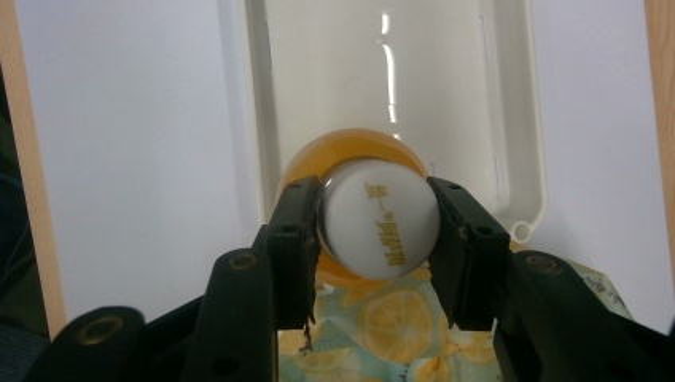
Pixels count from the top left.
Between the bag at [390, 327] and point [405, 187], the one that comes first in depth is point [405, 187].
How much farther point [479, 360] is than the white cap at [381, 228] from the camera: 0.175 m.
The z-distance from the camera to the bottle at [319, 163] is 0.128 m.
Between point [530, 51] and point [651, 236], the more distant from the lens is point [651, 236].
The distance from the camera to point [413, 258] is 0.092 m.
